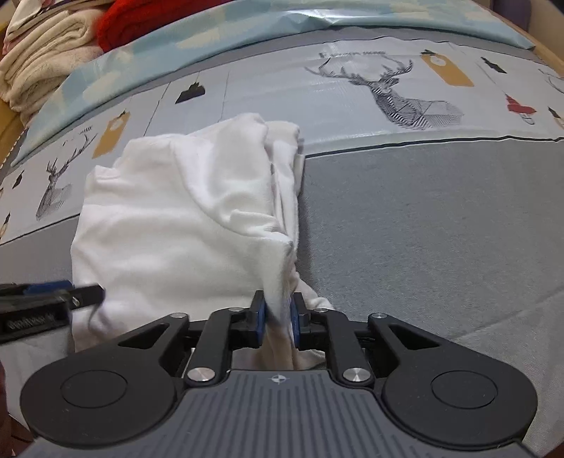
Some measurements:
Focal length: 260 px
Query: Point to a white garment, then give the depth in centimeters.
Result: (x=183, y=225), 16.9 centimeters
